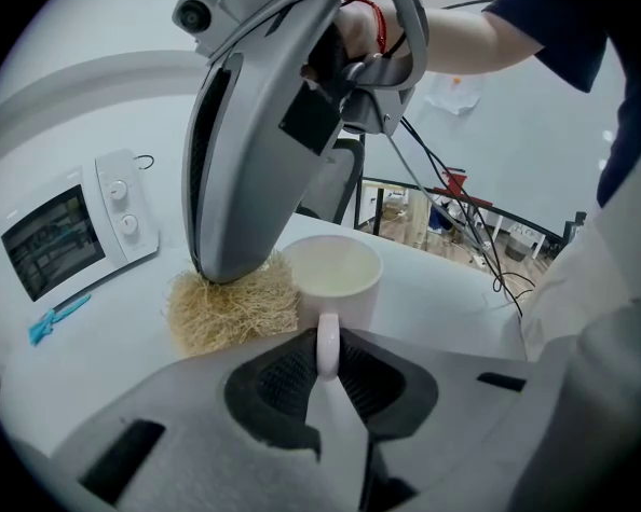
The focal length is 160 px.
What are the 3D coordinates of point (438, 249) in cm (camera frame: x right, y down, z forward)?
(155.7, -7.5, 185.8)

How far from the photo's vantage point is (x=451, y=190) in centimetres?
50.6

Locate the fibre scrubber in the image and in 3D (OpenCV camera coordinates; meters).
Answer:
(234, 308), at (-0.047, 0.029, 0.081)

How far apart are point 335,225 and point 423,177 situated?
0.51 m

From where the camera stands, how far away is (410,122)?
0.54 m

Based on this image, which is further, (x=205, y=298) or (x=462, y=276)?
(x=462, y=276)

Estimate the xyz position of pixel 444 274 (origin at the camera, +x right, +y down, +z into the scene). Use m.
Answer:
(0.220, 0.035, 0.248)

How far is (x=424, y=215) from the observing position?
1.45 meters

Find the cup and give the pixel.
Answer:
(331,270)

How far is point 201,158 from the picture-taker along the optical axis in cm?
7.5

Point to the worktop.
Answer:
(111, 332)

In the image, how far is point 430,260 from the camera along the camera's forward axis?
0.937 ft

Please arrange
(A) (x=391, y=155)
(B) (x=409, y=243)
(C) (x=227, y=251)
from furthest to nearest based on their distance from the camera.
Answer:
(B) (x=409, y=243), (A) (x=391, y=155), (C) (x=227, y=251)

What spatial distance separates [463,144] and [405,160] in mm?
274

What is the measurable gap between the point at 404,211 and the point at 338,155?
8.306 feet

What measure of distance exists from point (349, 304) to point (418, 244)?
1839 mm

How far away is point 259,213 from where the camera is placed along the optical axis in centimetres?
6.3

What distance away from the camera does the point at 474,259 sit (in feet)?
5.52

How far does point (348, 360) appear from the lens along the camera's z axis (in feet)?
0.24

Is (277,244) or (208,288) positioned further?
(277,244)
